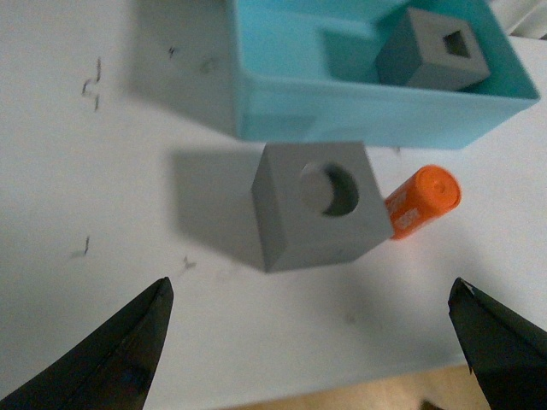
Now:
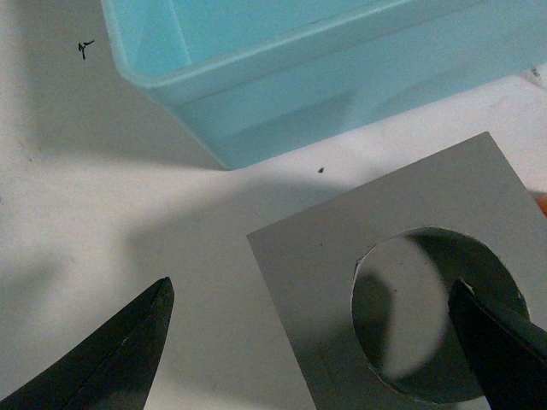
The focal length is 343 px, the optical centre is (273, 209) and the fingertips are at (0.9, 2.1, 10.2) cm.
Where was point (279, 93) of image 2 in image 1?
[289, 102]
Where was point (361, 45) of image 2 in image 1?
[326, 96]
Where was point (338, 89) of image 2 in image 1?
[310, 113]
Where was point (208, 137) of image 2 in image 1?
[248, 111]
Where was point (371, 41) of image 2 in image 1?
[330, 96]
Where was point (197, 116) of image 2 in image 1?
[252, 97]
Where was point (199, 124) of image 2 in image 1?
[250, 101]
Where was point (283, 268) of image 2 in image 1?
[278, 158]
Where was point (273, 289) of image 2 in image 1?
[272, 164]
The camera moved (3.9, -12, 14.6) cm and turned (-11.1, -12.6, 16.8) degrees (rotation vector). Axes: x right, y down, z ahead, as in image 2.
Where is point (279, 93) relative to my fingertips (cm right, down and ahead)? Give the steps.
In image 1: (289, 102)
Lens distortion: small
Corrected for the turn = (289, 102) rotated by (11.1, 12.6, -16.8) degrees = (324, 8)
Parallax in y = 8 - 93 = -85 px
Pixels from centre = 8 - 209 = -201 px
Depth = (focal length * move down - pixels from centre * move ahead) / parallax = (343 * (-12) - (-201) * 14.6) / (-85) = (-4116 - (-2934.6)) / (-85) = -1181.4 / (-85) = 13.9 cm
Right of the camera = (x - centre x) * depth / focal length = (279 - 273) * 13.9 / 343 = 0.2 cm
Down from the camera = (y - centre y) * depth / focal length = (93 - 209) * 13.9 / 343 = -4.7 cm
From the fingertips = (right, down, depth) - fingertips = (0.2, -4.7, 13.9) - (0.9, 2.1, 10.2) = (-0.7, -6.8, 3.7) cm
Between the fingers? no
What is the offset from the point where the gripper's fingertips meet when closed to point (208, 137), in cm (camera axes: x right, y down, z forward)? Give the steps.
In image 1: (248, 111)
Lens distortion: small
Corrected for the turn = (248, 111) rotated by (11.1, 12.6, -16.8) degrees = (284, 36)
Parallax in y = 36 - 137 = -101 px
Pixels from centre = 36 - 209 = -173 px
Depth = (focal length * move down - pixels from centre * move ahead) / parallax = (343 * (-12) - (-173) * 14.6) / (-101) = (-4116 - (-2525.8)) / (-101) = -1590.2 / (-101) = 15.7 cm
Right of the camera = (x - centre x) * depth / focal length = (208 - 273) * 15.7 / 343 = -3.0 cm
Down from the camera = (y - centre y) * depth / focal length = (137 - 209) * 15.7 / 343 = -3.3 cm
From the fingertips = (right, down, depth) - fingertips = (-3.0, -3.3, 15.7) - (0.9, 2.1, 10.2) = (-3.9, -5.4, 5.5) cm
Between the fingers? no
